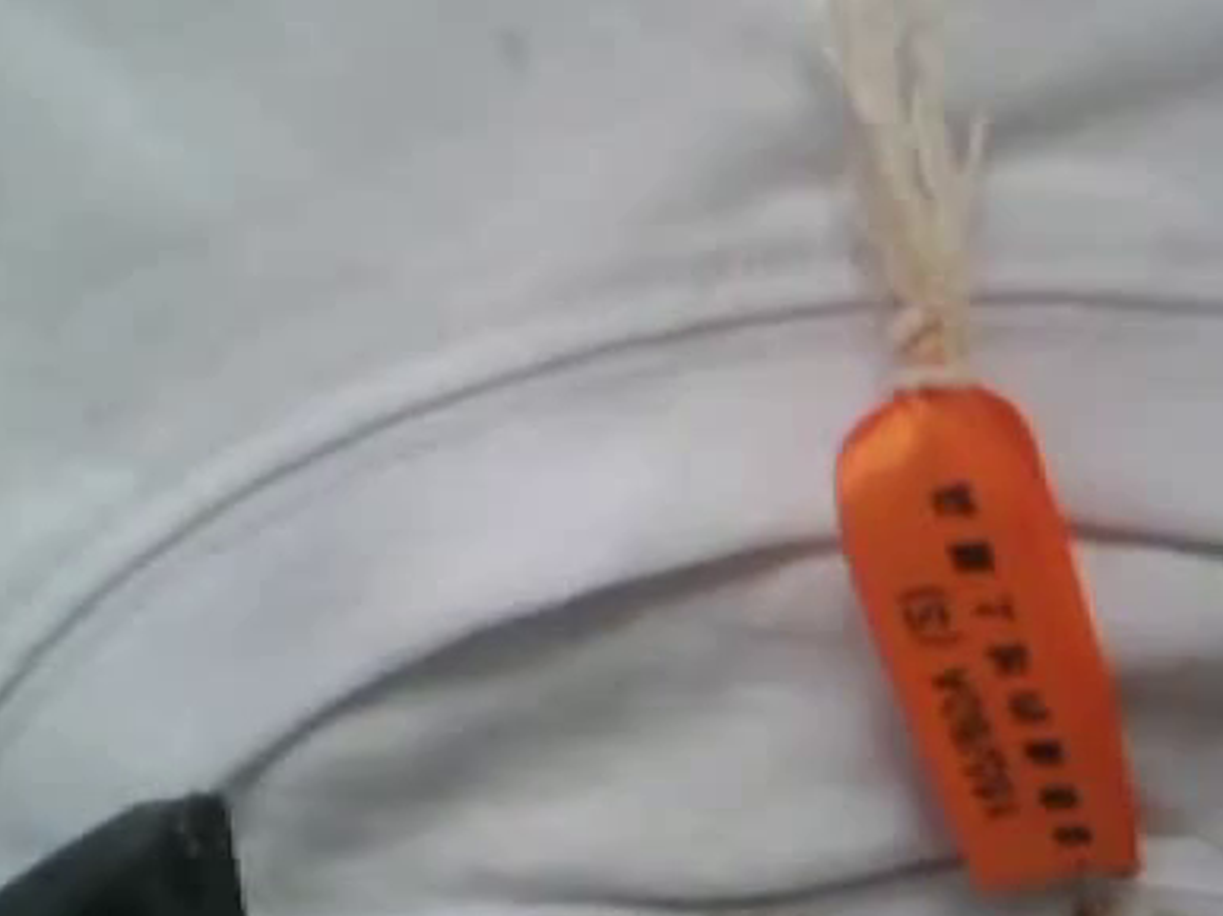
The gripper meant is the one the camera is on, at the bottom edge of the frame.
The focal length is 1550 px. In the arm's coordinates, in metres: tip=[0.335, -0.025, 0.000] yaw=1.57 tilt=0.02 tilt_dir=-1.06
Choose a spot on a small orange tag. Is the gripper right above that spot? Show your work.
Small orange tag: pixel (986, 635)
Where the gripper would land: (859, 847)
Error right in the image ≈ 0.009 m
Error up in the image ≈ 0.024 m
Image right, in the arm's axes = (cos(yaw), sin(yaw)) = (cos(1.57), sin(1.57)) = (0.001, 1.000)
Image up, in the arm's axes = (-sin(yaw), cos(yaw)) = (-1.000, 0.001)
Move = error right × image right + error up × image up = 0.009 × (0.001, 1.000) + 0.024 × (-1.000, 0.001) = (-0.024, 0.009) m
Goal = tip + move = (0.335, -0.025) + (-0.024, 0.009) = (0.311, -0.016) m
Length of the move = √((-0.024)² + 0.009²) = 0.026 m
Lined up (within 0.02 m)? 0.026 ≥ 0.02, so no
